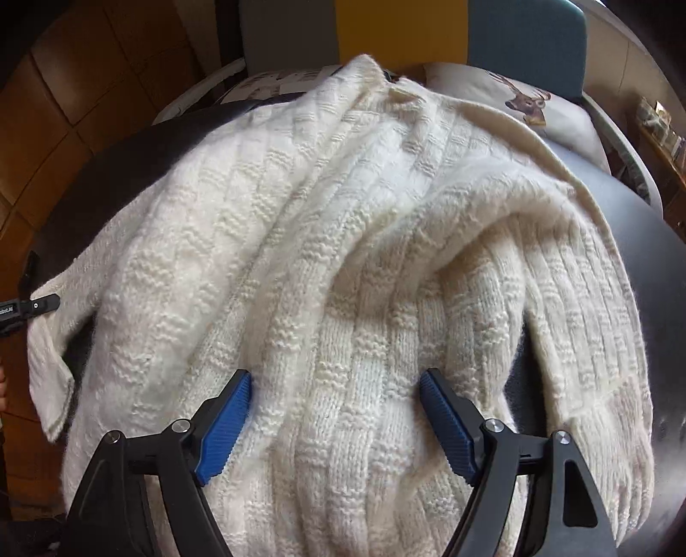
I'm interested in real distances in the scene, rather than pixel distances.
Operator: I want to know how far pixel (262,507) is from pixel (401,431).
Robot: Roughly 2.7in.
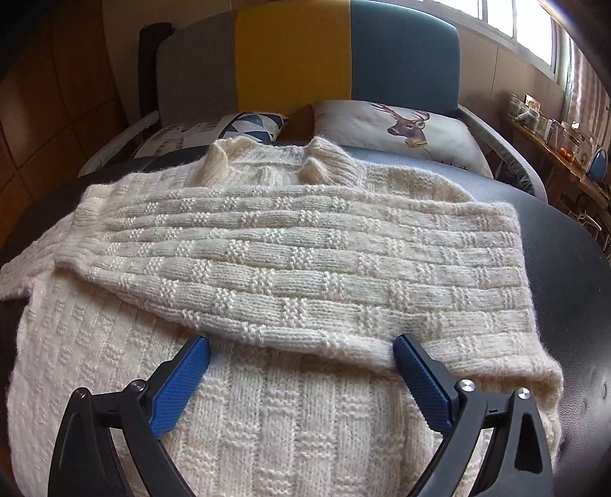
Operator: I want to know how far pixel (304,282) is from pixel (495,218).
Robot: Roughly 6.2in.
